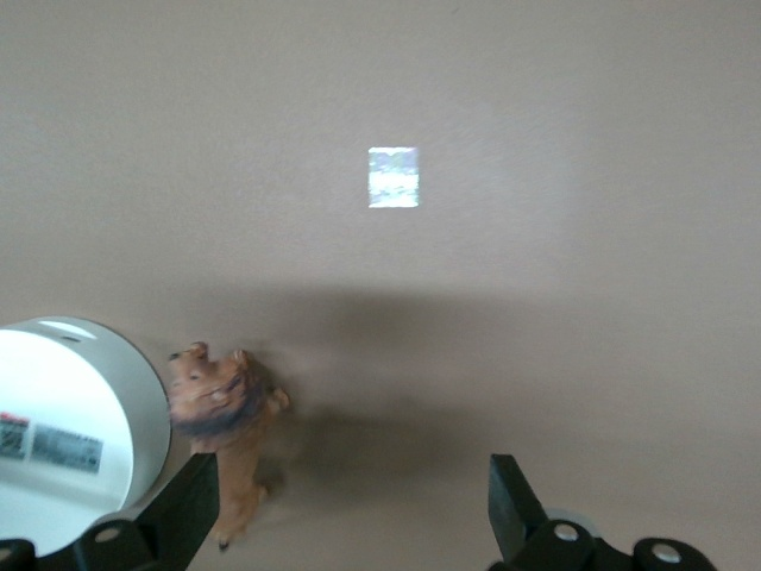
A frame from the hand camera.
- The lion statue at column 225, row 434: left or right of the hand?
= left
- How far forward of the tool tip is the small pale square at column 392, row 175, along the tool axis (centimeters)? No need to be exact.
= 8
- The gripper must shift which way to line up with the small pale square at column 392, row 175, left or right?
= right
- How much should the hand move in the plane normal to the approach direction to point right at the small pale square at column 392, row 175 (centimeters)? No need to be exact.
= 1 to the right and 11 up
